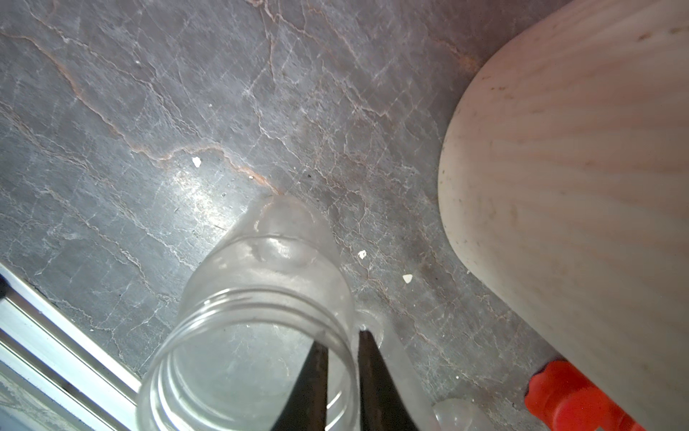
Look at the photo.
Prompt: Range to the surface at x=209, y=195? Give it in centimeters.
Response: 18.0 centimeters

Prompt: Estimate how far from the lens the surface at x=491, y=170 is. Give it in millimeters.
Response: 136 millimeters

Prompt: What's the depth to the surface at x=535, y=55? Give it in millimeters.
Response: 126 millimeters

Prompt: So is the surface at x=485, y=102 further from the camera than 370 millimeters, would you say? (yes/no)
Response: No

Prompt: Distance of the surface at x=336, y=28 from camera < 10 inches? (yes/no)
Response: Yes

